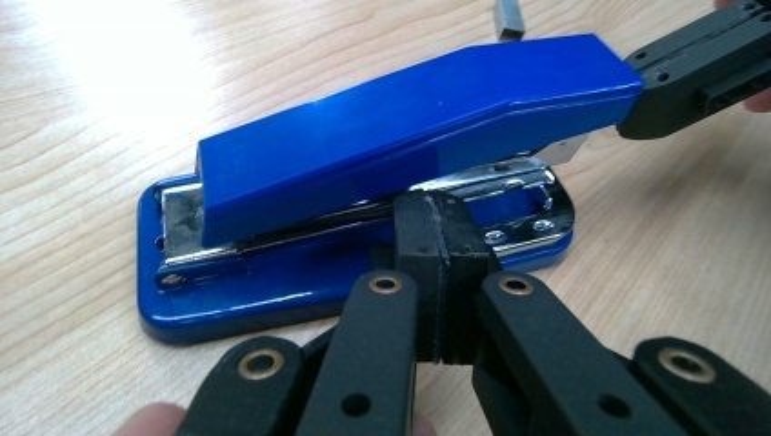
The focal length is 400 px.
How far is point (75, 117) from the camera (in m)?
0.138
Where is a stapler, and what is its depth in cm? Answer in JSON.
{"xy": [264, 229], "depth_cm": 9.3}
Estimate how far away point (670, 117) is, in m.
0.116
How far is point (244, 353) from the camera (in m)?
0.055
